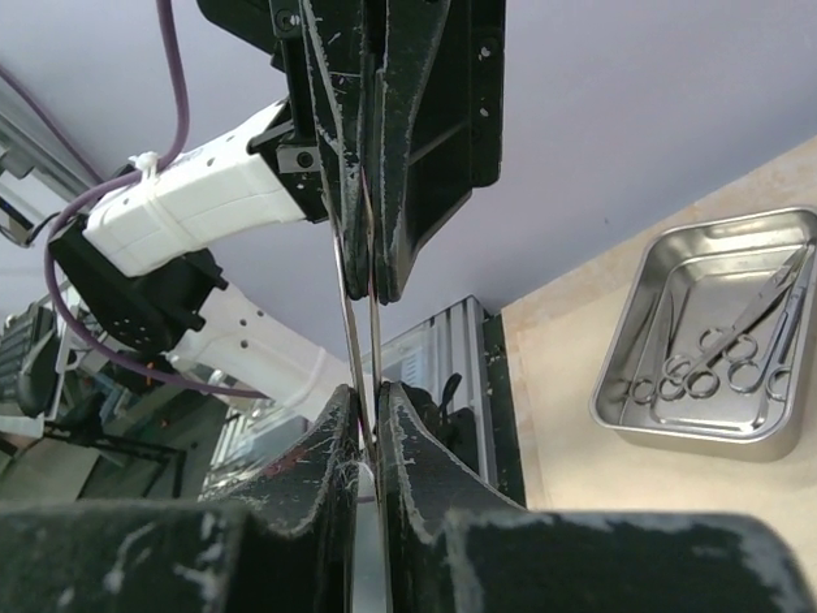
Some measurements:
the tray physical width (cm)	16
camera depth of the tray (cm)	58
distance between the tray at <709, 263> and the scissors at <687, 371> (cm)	13
